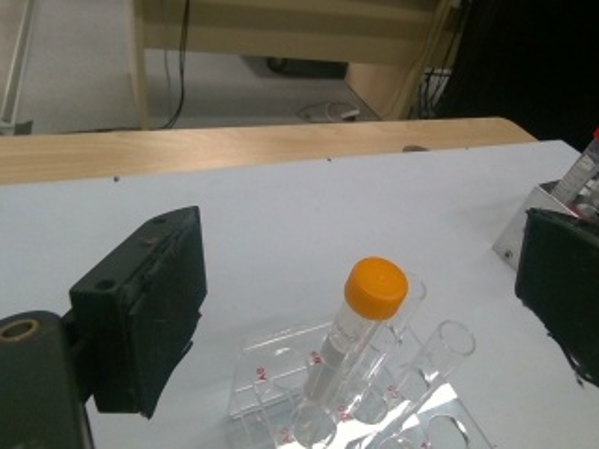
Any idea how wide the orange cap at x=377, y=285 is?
I'd put it at 0.7 in.
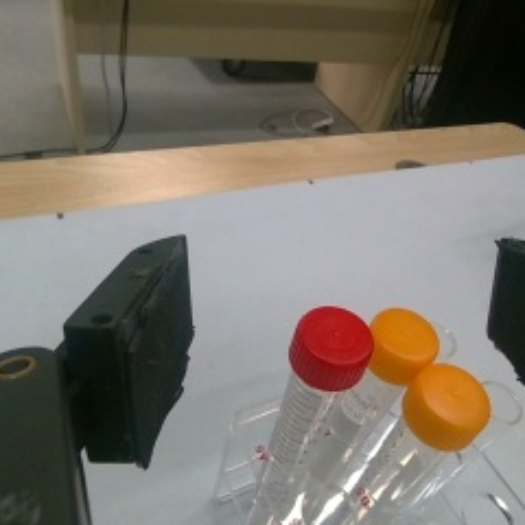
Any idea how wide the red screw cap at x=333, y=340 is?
I'd put it at 0.8 in.
